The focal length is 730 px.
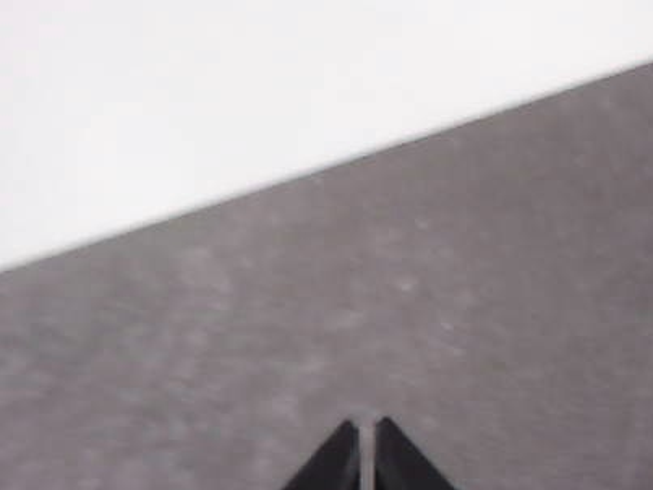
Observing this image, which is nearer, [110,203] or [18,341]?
[18,341]

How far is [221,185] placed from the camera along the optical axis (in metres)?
0.751

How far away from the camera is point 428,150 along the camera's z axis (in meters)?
0.687

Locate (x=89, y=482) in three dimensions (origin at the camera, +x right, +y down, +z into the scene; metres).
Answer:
(-0.135, 0.136, 0.423)

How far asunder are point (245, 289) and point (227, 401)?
137mm

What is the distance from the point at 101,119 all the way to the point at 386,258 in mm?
351

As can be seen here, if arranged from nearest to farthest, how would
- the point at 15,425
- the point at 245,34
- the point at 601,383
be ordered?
the point at 601,383
the point at 15,425
the point at 245,34

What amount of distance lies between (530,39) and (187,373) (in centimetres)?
42.7

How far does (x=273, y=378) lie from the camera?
1.465 ft

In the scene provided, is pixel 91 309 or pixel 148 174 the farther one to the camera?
pixel 148 174

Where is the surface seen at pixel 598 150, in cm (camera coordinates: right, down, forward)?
(21.1, -7.4, 56.0)

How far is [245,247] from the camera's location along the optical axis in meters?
0.641

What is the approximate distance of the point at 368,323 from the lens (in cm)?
46.2

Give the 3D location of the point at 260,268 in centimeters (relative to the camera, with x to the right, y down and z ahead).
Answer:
(-5.4, 1.9, 59.2)

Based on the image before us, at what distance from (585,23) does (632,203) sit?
9.84 inches

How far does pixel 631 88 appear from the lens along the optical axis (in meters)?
0.642

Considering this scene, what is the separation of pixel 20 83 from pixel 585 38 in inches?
20.73

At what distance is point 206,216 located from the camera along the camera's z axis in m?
0.741

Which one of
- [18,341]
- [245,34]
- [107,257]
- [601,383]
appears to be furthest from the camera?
[107,257]

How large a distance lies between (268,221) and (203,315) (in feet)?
0.485

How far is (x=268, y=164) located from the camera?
737mm

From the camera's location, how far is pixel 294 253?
0.591 m
